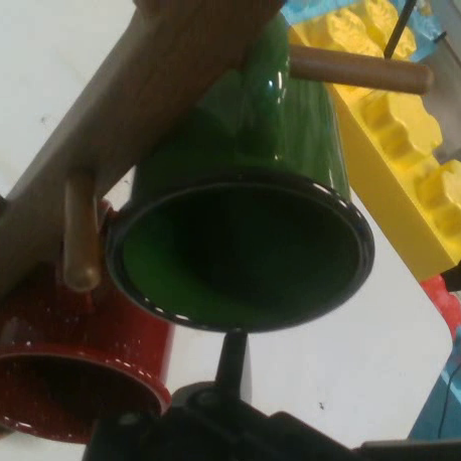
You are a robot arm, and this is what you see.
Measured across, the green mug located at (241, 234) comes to 8.6 centimeters.
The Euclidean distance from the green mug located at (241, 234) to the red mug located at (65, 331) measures 8.7 centimeters.
